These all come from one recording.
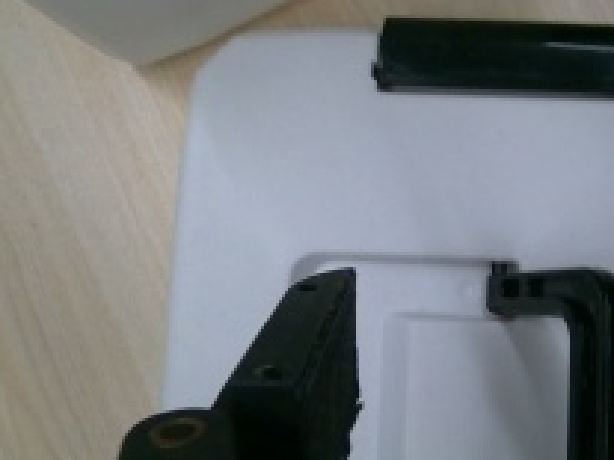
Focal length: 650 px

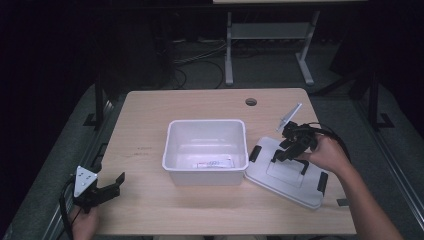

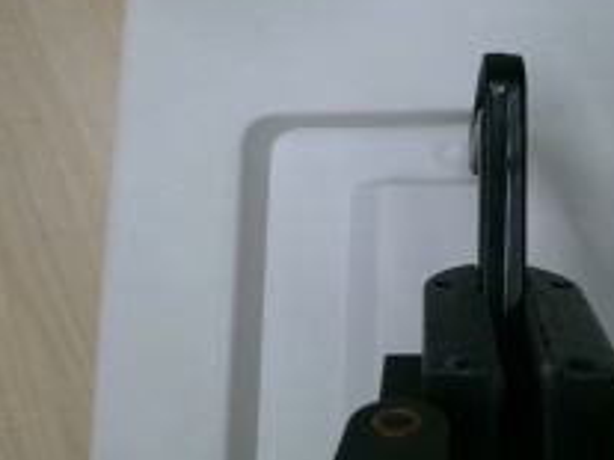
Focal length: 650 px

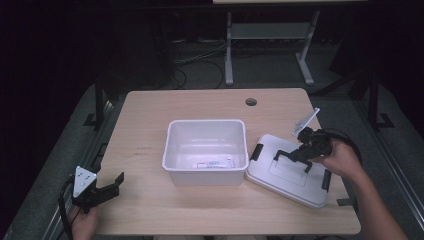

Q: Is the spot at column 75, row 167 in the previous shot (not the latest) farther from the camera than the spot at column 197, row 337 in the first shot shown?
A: Yes
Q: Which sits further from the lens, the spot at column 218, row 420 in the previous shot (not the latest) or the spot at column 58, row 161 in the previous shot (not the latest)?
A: spot at column 58, row 161 in the previous shot (not the latest)
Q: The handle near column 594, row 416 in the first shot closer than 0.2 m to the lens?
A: Yes
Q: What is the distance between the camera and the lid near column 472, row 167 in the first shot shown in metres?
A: 0.166
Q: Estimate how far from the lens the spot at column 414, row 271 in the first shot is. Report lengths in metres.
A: 0.168
